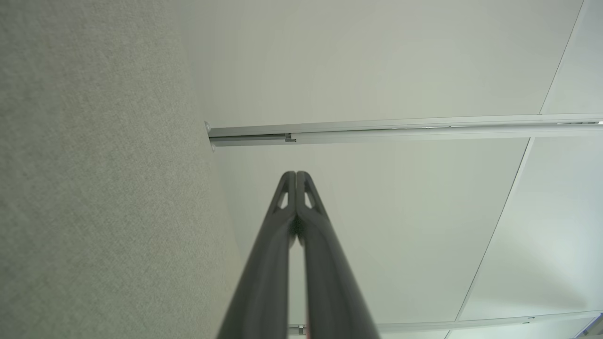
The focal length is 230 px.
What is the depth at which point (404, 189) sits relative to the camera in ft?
2.70

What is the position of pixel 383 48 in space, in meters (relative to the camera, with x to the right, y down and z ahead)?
(0.222, -0.304, 0.623)

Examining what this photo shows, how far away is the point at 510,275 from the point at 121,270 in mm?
1435

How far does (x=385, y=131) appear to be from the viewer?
0.73m

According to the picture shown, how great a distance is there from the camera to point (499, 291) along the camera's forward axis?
3.453ft

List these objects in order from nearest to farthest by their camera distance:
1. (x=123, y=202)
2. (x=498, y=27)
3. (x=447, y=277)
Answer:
(x=123, y=202) → (x=498, y=27) → (x=447, y=277)

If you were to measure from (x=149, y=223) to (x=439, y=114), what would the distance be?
772mm

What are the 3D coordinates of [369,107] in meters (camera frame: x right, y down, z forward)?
(0.204, -0.159, 0.696)

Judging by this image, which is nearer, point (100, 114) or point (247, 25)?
point (100, 114)

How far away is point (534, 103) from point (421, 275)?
31.35 inches

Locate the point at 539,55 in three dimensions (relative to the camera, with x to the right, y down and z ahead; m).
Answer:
(0.670, -0.294, 0.617)

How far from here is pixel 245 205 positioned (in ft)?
2.83

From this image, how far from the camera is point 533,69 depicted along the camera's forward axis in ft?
2.08

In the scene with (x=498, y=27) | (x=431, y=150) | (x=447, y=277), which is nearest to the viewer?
(x=498, y=27)

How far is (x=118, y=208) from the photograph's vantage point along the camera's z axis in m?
0.19

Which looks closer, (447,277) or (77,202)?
(77,202)

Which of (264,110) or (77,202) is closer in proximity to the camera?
(77,202)

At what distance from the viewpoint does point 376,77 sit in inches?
25.87

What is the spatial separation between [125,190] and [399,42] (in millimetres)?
683

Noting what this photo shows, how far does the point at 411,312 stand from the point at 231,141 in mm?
1229

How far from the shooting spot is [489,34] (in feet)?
1.96

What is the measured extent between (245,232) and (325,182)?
388 millimetres

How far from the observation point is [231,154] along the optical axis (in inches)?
30.50
